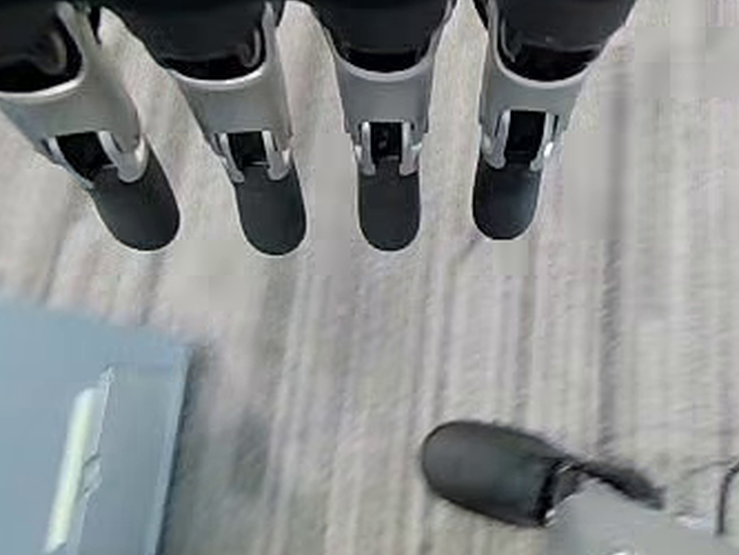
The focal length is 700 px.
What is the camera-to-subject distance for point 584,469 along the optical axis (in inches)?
19.79

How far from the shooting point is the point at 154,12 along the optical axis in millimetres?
68

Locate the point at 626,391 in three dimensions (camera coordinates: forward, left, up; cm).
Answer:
(53.8, -20.3, -9.1)

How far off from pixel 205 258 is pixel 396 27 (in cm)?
56.7

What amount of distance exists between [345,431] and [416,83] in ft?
1.642

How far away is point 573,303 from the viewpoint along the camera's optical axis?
0.560 m

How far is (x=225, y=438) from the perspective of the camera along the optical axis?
0.602m

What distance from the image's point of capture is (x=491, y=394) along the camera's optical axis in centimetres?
56.2

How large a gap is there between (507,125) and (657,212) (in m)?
0.474

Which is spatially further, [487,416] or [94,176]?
[487,416]

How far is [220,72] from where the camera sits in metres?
0.106

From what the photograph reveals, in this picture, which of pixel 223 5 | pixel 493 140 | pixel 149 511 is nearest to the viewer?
pixel 223 5

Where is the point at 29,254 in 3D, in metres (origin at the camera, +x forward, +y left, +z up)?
(0.663, 0.297, 0.022)

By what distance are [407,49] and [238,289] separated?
53.7cm

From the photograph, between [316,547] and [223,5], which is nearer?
[223,5]

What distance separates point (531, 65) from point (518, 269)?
0.477 metres

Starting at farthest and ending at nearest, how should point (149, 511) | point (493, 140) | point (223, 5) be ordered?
1. point (149, 511)
2. point (493, 140)
3. point (223, 5)

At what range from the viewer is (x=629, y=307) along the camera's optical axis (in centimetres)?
54.9

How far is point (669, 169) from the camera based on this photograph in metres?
0.560

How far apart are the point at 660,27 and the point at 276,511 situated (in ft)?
1.726

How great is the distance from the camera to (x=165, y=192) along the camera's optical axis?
16.2 cm

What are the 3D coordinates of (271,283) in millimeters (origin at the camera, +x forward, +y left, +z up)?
(619, 83, -4)
